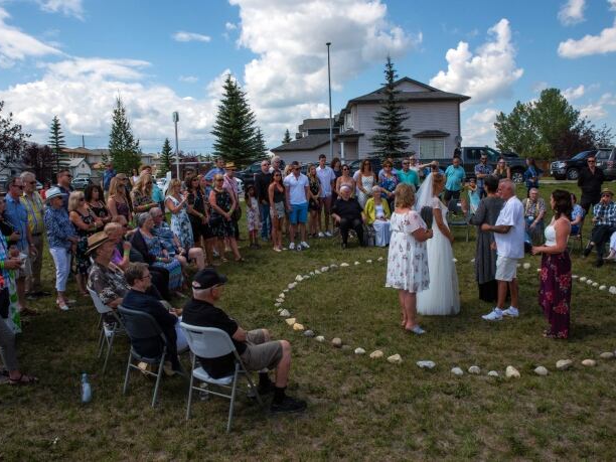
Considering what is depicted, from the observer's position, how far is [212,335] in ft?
13.0

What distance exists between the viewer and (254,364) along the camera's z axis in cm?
426

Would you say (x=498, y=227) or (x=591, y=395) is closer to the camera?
(x=591, y=395)

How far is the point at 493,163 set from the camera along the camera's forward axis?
23.4 meters

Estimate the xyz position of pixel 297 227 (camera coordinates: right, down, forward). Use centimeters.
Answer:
(-26, -7, 1250)

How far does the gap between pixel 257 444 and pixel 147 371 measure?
1.55 meters

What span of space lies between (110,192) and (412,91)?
34904 mm

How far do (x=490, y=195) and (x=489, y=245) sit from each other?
693 millimetres

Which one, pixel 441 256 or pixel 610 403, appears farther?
pixel 441 256

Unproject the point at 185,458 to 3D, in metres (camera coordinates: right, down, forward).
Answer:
(-0.91, 1.70, 3.74)

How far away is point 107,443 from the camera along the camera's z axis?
13.1 ft

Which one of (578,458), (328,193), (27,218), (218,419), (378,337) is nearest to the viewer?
(578,458)

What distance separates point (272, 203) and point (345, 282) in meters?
3.22

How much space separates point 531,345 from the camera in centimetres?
564

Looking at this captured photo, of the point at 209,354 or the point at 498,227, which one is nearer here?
the point at 209,354

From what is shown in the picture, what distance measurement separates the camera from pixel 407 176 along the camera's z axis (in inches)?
503

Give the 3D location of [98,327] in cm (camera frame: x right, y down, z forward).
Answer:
(-274, 126, 653)

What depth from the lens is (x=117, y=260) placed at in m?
6.76

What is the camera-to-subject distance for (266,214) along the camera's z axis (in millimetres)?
12259

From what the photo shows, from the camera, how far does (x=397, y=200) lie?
6155 millimetres

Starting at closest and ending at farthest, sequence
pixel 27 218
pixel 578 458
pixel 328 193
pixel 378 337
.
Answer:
pixel 578 458, pixel 378 337, pixel 27 218, pixel 328 193

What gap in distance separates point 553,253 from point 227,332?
3.82m

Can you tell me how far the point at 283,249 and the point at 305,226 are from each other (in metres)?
0.76
